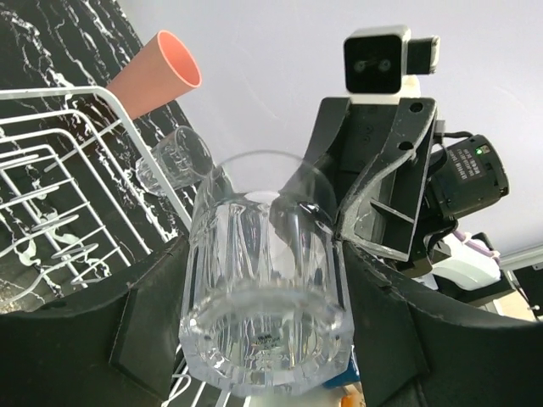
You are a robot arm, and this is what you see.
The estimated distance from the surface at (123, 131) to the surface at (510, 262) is 81.1cm.
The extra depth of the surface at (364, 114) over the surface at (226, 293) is 11.1cm.
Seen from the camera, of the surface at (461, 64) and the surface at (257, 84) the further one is the surface at (257, 84).
